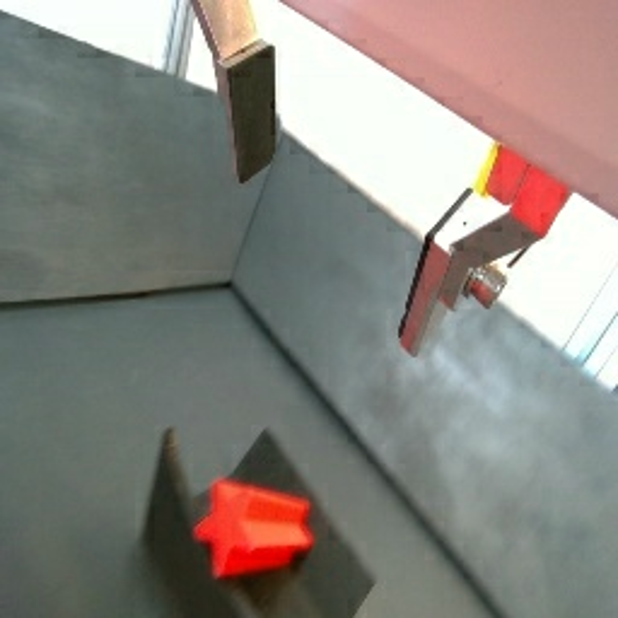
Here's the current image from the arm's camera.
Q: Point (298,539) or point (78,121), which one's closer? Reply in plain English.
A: Point (298,539), I think.
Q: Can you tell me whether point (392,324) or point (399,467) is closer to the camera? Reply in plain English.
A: point (399,467)
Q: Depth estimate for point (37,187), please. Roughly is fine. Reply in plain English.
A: Its depth is about 36 cm.
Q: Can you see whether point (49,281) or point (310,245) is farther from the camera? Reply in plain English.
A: Point (310,245) lies farther out.
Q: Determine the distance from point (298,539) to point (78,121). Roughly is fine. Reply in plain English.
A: Just about 37 cm.
